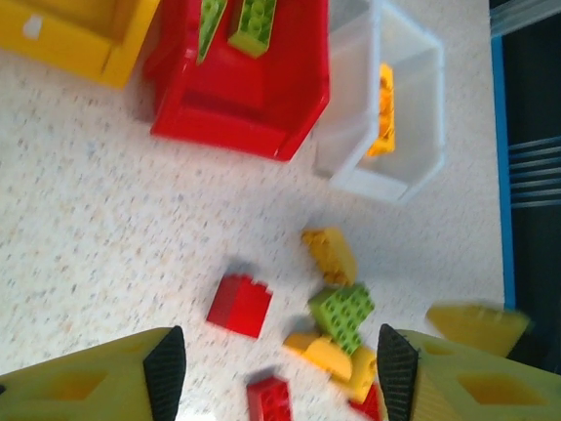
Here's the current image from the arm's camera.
Q: Is the separation between pixel (375, 320) and the camera under 20 centimeters? Write 1 for yes and 0 for no.
A: 0
Q: Can you measure pixel (375, 320) to pixel (77, 132), in centimetres?
A: Estimated: 34.5 centimeters.
Q: Of pixel (77, 132) and pixel (449, 22), is the latter farther from the camera? Write 1 for yes and 0 for no.
A: 1
Q: Judging from the image, how far is pixel (449, 22) from pixel (556, 96), in centimetres?
A: Around 24.8 centimeters.
Q: Please estimate how far pixel (539, 225) lies from pixel (5, 114). Report lengths in centimetres.
A: I get 76.5 centimeters.
Q: Looking at this photo, what's the depth of pixel (72, 224), in centimetres?
A: That's 24.6 centimeters.
Q: Which is closer to where the photo was taken from, pixel (5, 114) or pixel (539, 225)?
A: Pixel (5, 114) is closer to the camera.
Q: Camera distance of pixel (556, 96), in centimetres?
A: I'd estimate 66.6 centimeters.
